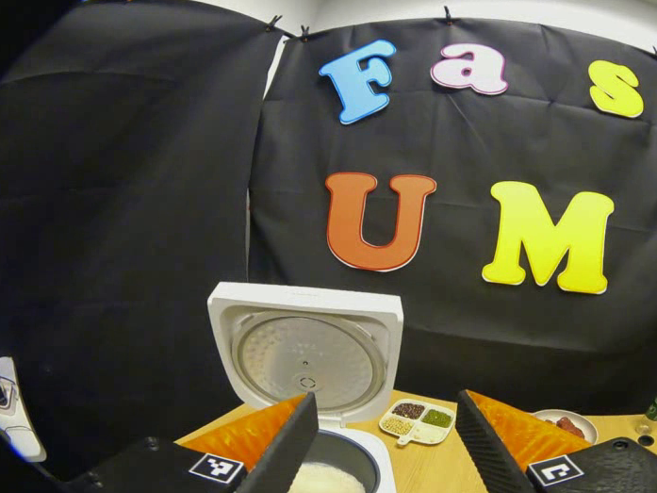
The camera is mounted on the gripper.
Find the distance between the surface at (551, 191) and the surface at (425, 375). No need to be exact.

About 65cm.

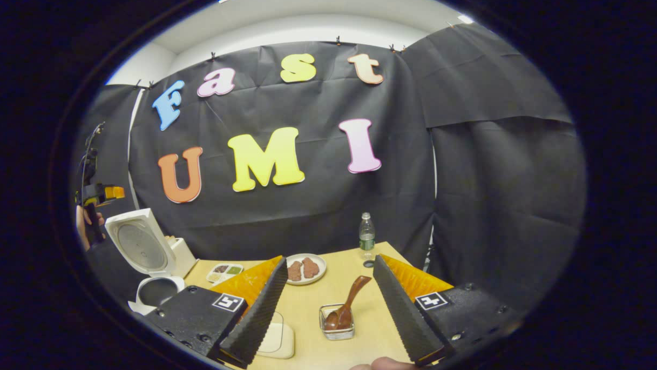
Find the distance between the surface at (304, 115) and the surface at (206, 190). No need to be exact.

About 66cm.

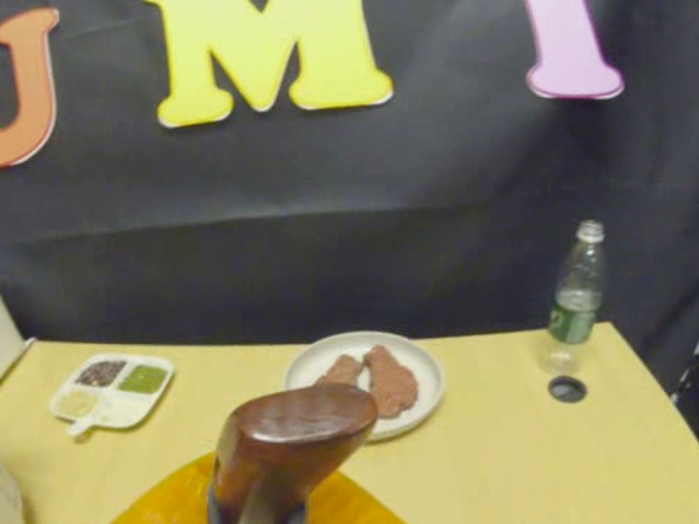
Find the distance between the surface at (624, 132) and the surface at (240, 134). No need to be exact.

About 65cm.

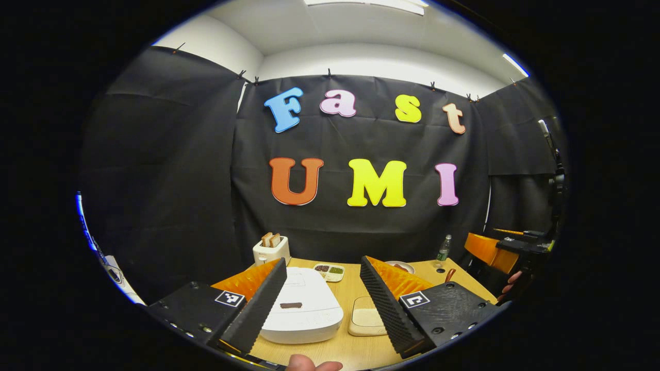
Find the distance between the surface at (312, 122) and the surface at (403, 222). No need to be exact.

About 85cm.

